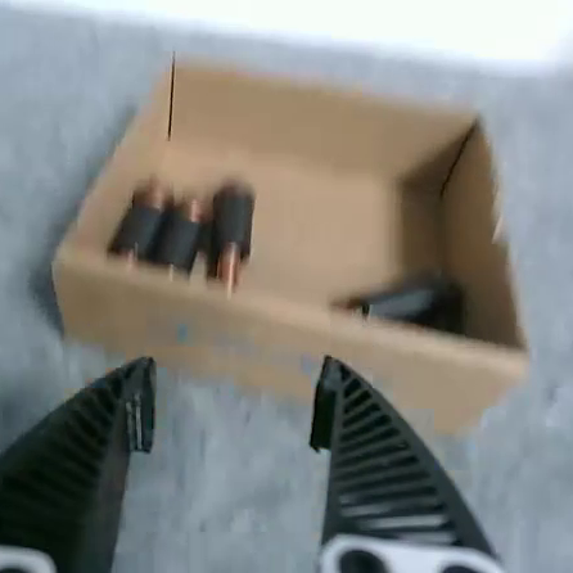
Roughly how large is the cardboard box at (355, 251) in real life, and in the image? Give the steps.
True size ≈ 15.2 cm
Edges: (89, 195), (510, 284)
Apparent size = √((510 - 89)² + (284 - 195)²) = 430 px
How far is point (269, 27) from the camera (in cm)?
41.9
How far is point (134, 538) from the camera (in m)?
0.176
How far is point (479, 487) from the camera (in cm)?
19.5
